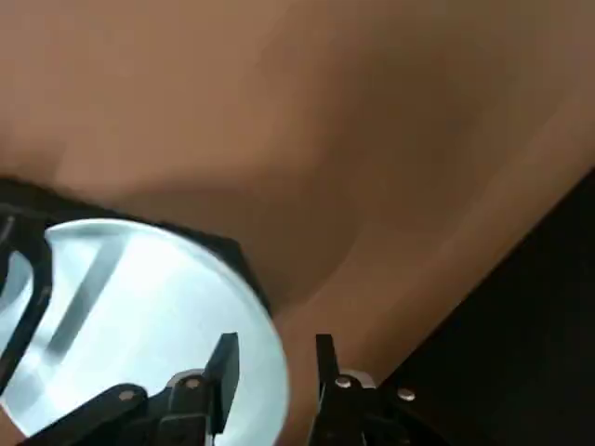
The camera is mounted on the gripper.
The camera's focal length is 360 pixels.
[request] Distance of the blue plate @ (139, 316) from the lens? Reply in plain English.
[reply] The blue plate @ (139, 316) appears at a camera distance of 239 mm.
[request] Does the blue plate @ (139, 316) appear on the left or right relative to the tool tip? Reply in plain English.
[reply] For alignment with the blue plate @ (139, 316), the direction of travel is left.
